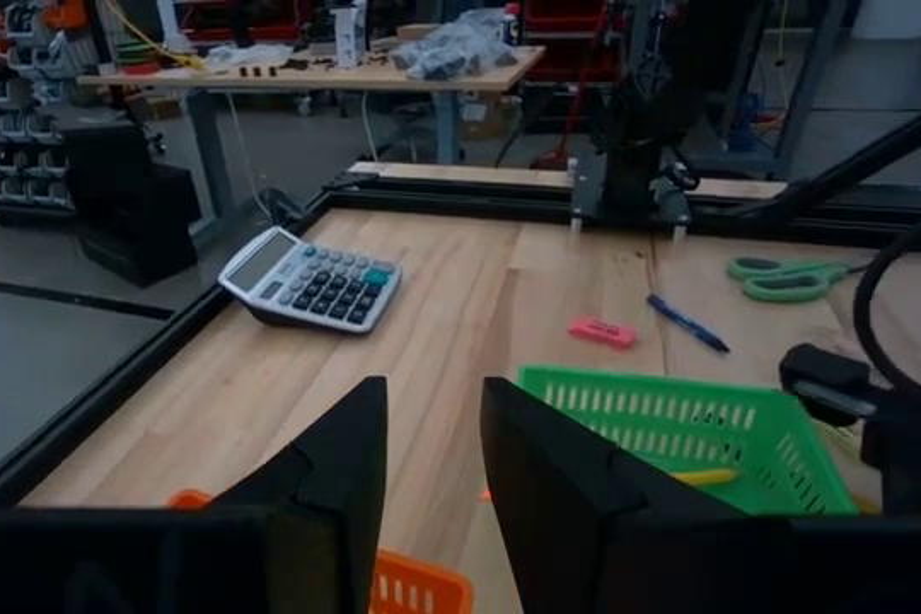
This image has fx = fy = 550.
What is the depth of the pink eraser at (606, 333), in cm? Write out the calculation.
Actual span ≈ 5.0 cm
Opposite edges: (571, 324), (634, 340)
Apparent span = sqrt((634 - 571)^2 + (340 - 324)^2) = 65 px
Distance from the camera = focal length * actual span / apparent span = 550 * 5.0 / 65 = 42.3 cm
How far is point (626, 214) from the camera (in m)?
0.599
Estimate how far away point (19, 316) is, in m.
2.191
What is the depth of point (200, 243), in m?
2.562
